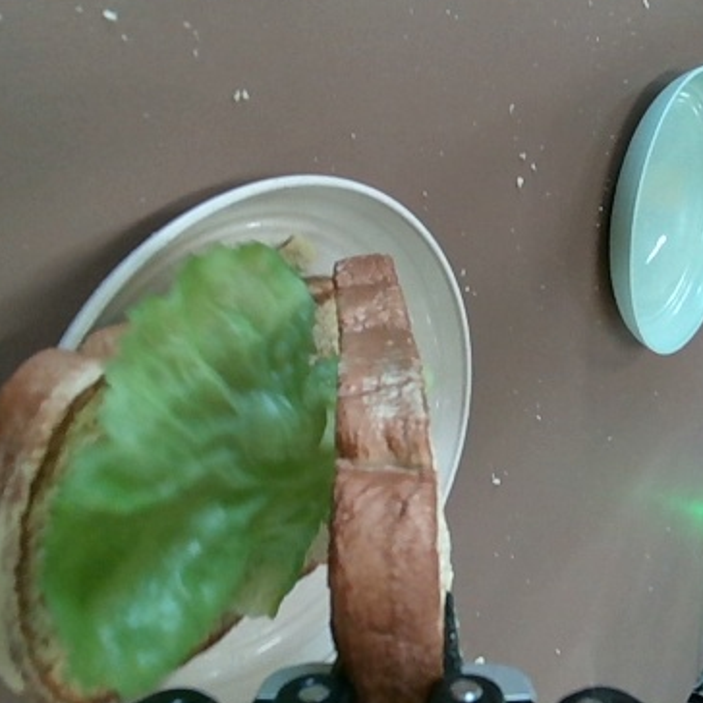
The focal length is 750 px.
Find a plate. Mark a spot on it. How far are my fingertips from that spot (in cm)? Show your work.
Where the fingertips would meet: pixel (405, 633), depth ≈ 16.4 cm
Plate: pixel (684, 167), depth ≈ 53.5 cm
Ahead = object depth - fingertip depth = 53.5 - 16.4 = 37.1 cm
Right of the fingertips ≈ 17.7 cm
Down from the fingertips ≈ -19.4 cm
Straight-line distance = √(ahead² + right² + down²) = √(37.1² + 17.7² + (-19.4)²) = 45.5 cm
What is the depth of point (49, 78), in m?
0.201
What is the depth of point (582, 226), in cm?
45.5
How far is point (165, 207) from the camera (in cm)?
23.6
